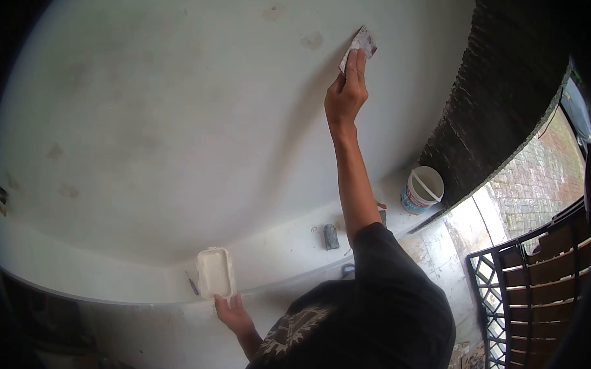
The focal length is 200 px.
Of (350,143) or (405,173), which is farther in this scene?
(405,173)

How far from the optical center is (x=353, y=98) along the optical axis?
301 millimetres

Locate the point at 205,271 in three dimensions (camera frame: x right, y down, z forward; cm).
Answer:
(-25.6, 24.7, 49.1)

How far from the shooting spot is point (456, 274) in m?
1.10

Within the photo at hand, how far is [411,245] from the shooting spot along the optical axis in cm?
131.9

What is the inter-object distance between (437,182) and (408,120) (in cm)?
39.7

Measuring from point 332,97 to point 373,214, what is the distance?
0.756 ft

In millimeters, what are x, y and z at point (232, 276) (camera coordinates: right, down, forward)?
(-160, 232, 451)

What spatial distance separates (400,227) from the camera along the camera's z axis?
873 mm

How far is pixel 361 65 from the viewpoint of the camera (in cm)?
30.1

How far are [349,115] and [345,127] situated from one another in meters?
0.02

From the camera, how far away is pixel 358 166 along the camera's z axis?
1.203 ft

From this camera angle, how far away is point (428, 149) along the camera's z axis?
33.11 inches

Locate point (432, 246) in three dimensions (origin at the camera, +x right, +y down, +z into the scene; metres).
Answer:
(1.085, 0.481, 1.259)

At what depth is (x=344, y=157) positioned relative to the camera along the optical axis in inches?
14.44

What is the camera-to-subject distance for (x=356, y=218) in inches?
14.67

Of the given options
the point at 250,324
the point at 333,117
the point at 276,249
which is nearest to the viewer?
the point at 333,117

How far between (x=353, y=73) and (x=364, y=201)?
23.6cm

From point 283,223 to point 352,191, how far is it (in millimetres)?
683

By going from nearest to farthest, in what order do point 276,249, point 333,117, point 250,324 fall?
point 333,117 → point 250,324 → point 276,249

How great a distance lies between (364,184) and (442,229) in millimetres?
1477
